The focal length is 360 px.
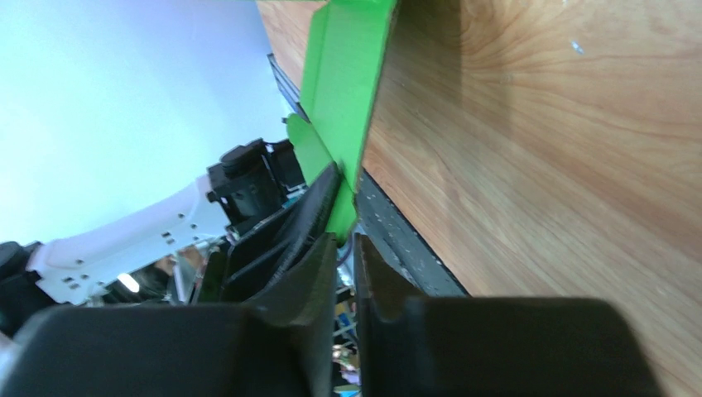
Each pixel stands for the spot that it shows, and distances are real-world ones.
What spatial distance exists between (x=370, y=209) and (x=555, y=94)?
281 millimetres

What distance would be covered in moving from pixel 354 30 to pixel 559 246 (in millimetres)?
126

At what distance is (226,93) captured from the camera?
68.4 centimetres

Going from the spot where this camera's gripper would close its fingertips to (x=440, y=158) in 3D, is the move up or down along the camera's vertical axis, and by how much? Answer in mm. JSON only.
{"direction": "up", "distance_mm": 37}

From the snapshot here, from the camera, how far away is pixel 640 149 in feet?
0.269

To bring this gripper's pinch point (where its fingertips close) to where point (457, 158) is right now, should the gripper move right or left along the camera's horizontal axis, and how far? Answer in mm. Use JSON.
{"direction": "right", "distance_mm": 57}

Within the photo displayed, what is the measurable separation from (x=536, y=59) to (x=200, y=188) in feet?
1.274

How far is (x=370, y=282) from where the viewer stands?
0.288 ft

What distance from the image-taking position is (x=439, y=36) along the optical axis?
138 millimetres

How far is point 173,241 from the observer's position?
1.367 feet

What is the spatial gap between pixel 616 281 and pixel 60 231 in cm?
90.6

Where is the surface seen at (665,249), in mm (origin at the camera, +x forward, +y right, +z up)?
(86, 78, -13)

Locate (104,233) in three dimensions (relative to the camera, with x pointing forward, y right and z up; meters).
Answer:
(0.401, -0.277, -0.042)

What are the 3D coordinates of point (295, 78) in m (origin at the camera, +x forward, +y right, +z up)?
(0.502, -0.073, 0.168)

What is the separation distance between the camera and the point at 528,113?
0.363ft

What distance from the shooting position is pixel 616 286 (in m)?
0.106

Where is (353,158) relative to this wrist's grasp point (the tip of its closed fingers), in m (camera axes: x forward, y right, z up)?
(0.003, 0.009, 0.034)

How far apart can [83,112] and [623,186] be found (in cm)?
75.8

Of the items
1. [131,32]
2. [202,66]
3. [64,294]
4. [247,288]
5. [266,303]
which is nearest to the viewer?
[266,303]

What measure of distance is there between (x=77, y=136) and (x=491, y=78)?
739 millimetres

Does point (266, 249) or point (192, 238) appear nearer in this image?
point (266, 249)

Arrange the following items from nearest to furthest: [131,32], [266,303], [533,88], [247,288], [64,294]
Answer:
[266,303] < [533,88] < [247,288] < [64,294] < [131,32]

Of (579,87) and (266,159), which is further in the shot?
(266,159)

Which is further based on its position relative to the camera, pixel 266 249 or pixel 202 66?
pixel 202 66

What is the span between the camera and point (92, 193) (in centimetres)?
69.3

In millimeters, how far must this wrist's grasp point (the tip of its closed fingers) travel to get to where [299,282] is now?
61

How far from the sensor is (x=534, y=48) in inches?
3.87
